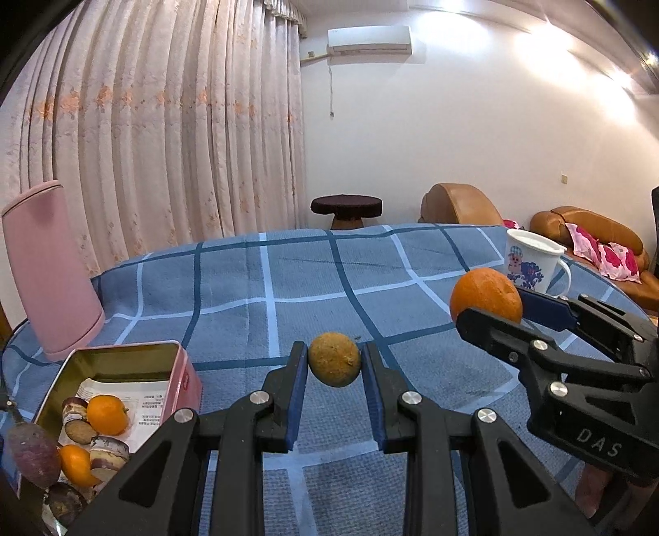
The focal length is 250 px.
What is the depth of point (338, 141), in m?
2.243
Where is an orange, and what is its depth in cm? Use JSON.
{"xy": [486, 294], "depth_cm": 11.4}
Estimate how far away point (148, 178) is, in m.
0.851
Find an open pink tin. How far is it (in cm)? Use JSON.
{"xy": [124, 371], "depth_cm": 17.6}
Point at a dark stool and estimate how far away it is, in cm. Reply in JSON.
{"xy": [346, 208], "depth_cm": 197.3}
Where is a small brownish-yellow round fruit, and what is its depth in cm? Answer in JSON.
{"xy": [335, 360], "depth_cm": 11.0}
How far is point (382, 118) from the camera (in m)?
2.044
